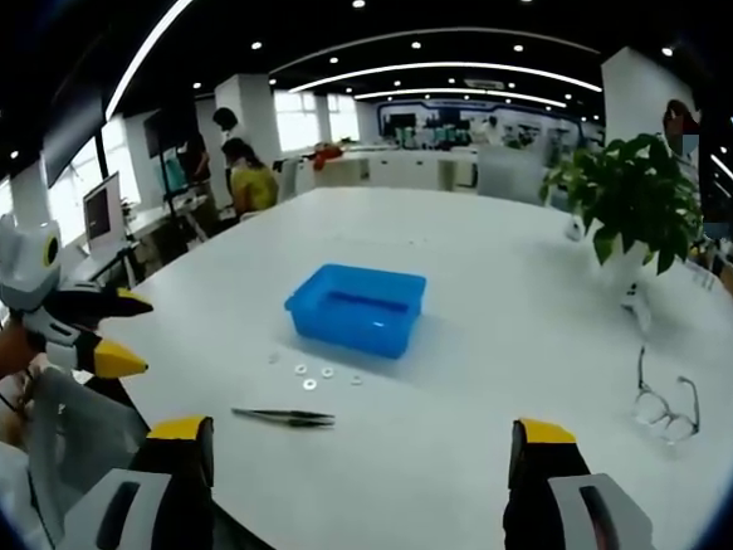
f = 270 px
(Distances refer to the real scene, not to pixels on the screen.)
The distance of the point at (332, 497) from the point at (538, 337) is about 0.33 m.
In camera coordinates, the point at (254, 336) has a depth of 0.36 m.
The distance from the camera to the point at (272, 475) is 0.19 m.
